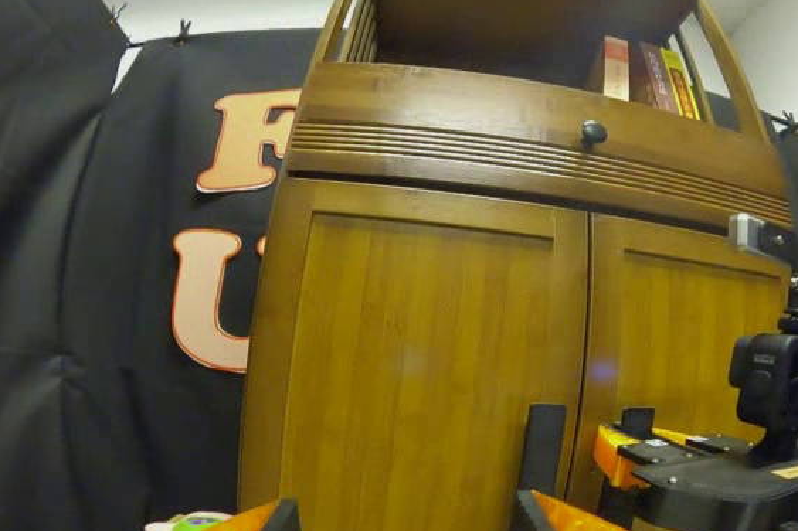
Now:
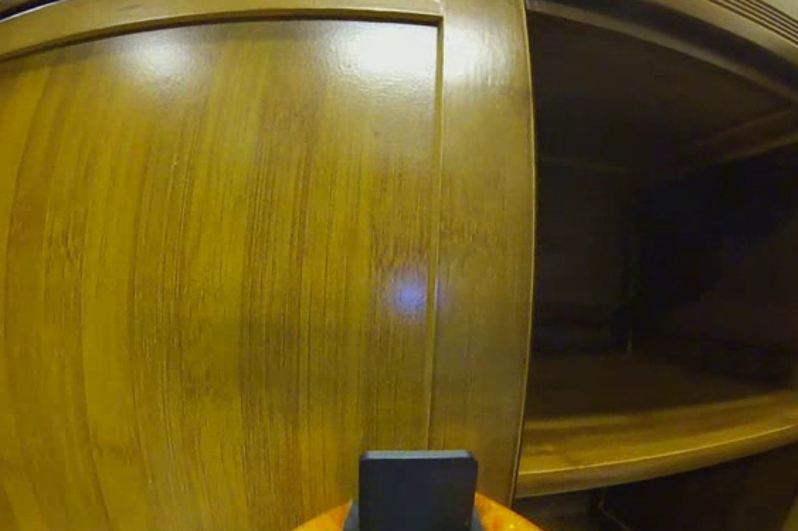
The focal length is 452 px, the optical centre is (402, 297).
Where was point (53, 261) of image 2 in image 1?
[387, 340]
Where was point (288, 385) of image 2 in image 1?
[490, 396]
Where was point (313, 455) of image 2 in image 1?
[496, 425]
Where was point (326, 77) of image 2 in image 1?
[509, 272]
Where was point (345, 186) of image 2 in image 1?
[516, 321]
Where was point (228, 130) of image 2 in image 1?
[471, 294]
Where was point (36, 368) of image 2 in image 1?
[370, 387]
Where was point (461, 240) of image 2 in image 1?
[557, 343]
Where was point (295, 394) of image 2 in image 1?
[493, 399]
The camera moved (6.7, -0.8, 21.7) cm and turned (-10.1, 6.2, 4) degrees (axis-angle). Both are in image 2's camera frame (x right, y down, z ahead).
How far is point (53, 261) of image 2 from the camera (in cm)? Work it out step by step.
Match in image 1: (387, 340)
Lens distortion: too large to triangulate
Depth ≈ 11.5 cm
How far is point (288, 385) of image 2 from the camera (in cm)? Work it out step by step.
Match in image 1: (490, 396)
Lens distortion: too large to triangulate
Depth ≈ 12.7 cm
